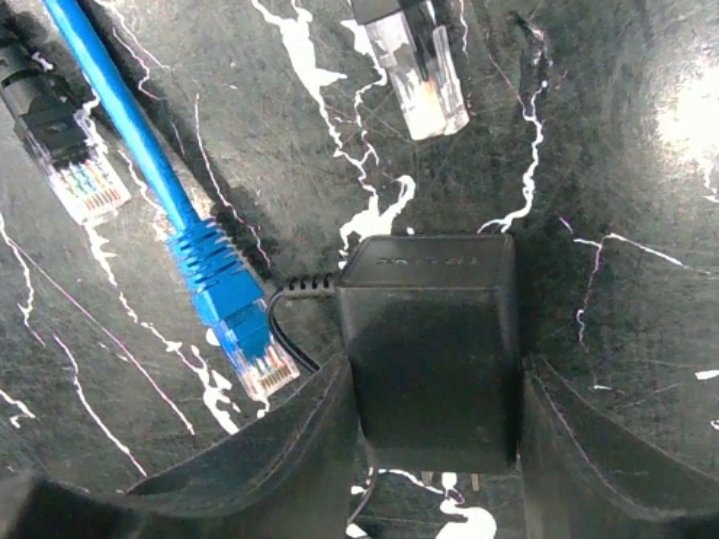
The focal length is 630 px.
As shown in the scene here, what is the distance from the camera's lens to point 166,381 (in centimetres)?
18.8

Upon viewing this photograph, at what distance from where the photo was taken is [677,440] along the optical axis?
0.15 m

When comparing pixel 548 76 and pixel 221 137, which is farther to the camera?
pixel 221 137

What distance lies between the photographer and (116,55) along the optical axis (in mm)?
145

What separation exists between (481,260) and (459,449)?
1.63 inches

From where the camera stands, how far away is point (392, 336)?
0.12 metres

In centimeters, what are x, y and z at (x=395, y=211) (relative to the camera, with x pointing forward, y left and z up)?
(14.3, -0.9, 1.3)

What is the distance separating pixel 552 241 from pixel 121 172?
0.10m

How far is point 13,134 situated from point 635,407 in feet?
0.54

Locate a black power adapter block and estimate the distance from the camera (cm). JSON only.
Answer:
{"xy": [429, 323], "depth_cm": 12.1}

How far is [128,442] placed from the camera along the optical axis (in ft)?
0.67

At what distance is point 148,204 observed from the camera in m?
0.16

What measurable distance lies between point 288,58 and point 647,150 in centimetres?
7.6

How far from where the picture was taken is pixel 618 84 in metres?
0.12

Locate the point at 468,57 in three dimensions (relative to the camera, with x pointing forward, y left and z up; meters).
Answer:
(0.123, -0.022, 0.042)

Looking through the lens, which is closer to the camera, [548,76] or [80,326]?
[548,76]

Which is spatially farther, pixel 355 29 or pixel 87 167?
pixel 87 167

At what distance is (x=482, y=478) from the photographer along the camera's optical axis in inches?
6.78
